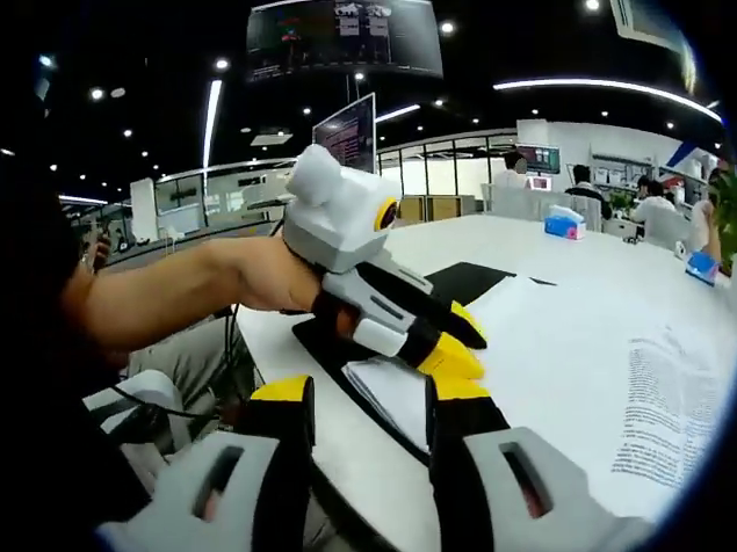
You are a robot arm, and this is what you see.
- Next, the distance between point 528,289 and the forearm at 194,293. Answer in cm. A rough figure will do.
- Somewhere around 38cm.
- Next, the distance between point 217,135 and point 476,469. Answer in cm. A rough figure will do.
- Somewhere around 582cm.
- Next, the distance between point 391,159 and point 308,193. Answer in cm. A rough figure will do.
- Somewhere around 642cm.
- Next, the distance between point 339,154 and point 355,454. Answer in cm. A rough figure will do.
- Somewhere around 70cm.
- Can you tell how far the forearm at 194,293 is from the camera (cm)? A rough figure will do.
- Estimated at 16cm.
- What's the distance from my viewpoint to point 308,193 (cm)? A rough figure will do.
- The depth is 14cm.
